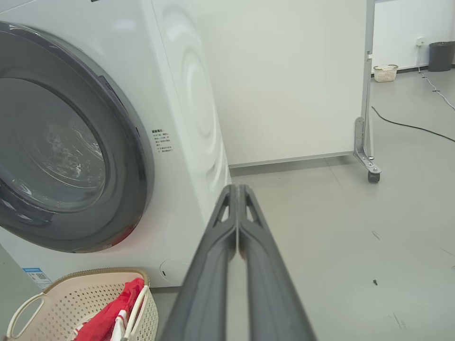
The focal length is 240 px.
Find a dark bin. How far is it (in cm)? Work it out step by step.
Pixel: (441, 49)
Opposite edges: (429, 56), (453, 56)
Apparent span = 453 - 429 = 24 px
Real span ≈ 21.6 cm
Distance = focal length * real span / apparent span = 240 * 21.6 / 24 = 216.0 cm
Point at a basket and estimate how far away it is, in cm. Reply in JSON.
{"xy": [78, 295], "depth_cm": 58.2}
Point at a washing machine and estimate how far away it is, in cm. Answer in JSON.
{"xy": [72, 124], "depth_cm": 44.2}
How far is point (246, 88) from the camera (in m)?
0.893
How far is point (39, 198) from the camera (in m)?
0.515
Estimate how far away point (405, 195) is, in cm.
78.8
